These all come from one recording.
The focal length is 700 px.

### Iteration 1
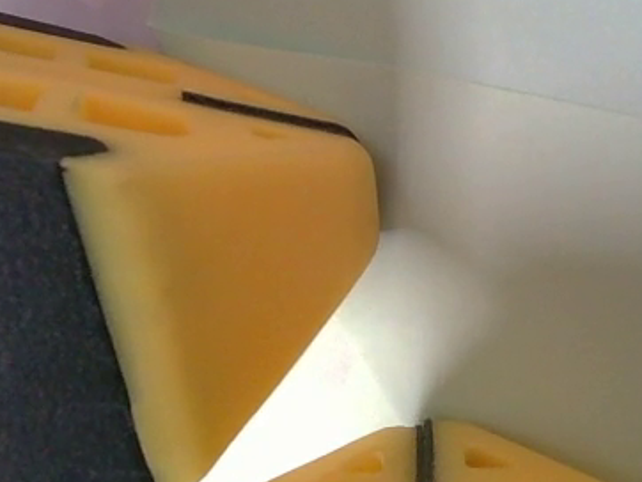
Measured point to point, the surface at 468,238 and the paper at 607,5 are 1.2 inches apart.
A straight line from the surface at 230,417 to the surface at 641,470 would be 1.9 inches long.
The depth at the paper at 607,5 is 2.7 inches.

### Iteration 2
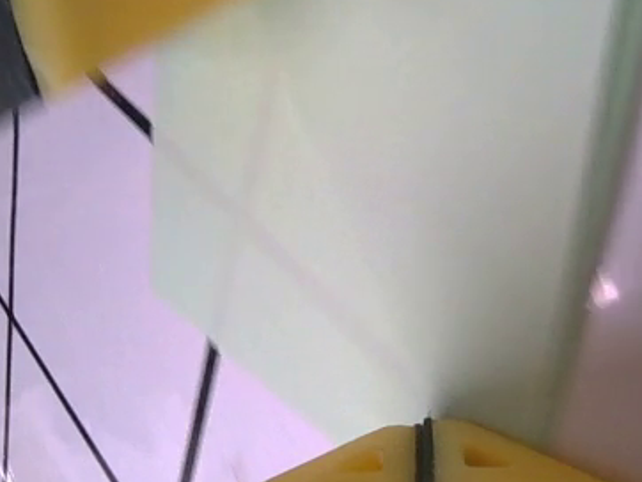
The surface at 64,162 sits 7.0 inches from the camera.
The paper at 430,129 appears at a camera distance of 3.4 inches.
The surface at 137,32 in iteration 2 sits 3.4 inches from the camera.
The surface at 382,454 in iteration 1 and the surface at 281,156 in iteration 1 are 1.5 inches apart.
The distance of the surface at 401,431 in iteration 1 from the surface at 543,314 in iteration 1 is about 0.9 inches.
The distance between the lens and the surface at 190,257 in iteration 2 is 5.5 inches.
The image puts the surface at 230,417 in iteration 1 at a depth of 2.8 inches.
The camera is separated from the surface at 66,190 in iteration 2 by 7.2 inches.
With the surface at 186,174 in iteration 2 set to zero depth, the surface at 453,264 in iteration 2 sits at -1.8 inches.
